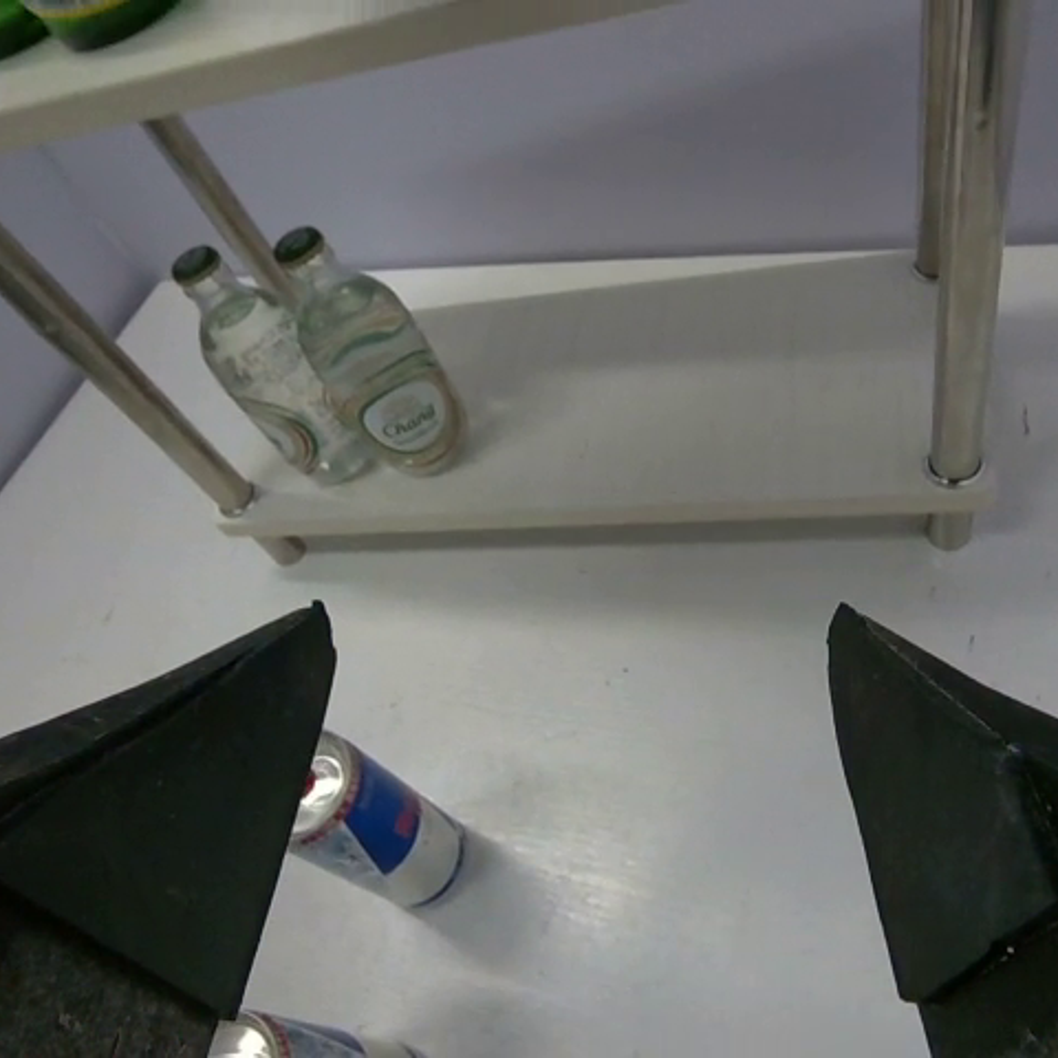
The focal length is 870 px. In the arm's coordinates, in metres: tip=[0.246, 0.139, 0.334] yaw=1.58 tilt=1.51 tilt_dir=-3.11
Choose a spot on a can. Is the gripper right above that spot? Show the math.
Can: at (364, 827)
Spot straight below the gripper: (800, 960)
Gap right in the image ≈ -0.173 m
Gap up in the image ≈ 0.042 m
Image right, in the arm's axes = (cos(yaw), sin(yaw)) = (cos(1.58), sin(1.58)) = (-0.009, 1.000)
Image up, in the arm's axes = (-sin(yaw), cos(yaw)) = (-1.000, -0.009)
Move = gap right × image right + gap up × image up = -0.173 × (-0.009, 1.000) + 0.042 × (-1.000, -0.009) = (-0.040, -0.173) m
Target = tip + move = (0.246, 0.139) + (-0.040, -0.173) = (0.206, -0.034) m
Length of the move = √((-0.040)² + (-0.173)²) = 0.178 m
Lined up (within 0.02 m)? 0.178 ≥ 0.02, so no
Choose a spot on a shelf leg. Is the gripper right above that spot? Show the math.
Shelf leg: at (973, 274)
Spot straight below the gripper: (800, 960)
Gap right in the image ≈ 0.118 m
Gap up in the image ≈ 0.213 m
Image right, in the arm's axes = (cos(yaw), sin(yaw)) = (cos(1.58), sin(1.58)) = (-0.009, 1.000)
Image up, in the arm's axes = (-sin(yaw), cos(yaw)) = (-1.000, -0.009)
Move = gap right × image right + gap up × image up = 0.118 × (-0.009, 1.000) + 0.213 × (-1.000, -0.009) = (-0.214, 0.116) m
Target = tip + move = (0.246, 0.139) + (-0.214, 0.116) = (0.032, 0.255) m
Length of the move = √((-0.214)² + 0.116²) = 0.243 m
Lined up (within 0.02 m)? 0.243 ≥ 0.02, so no
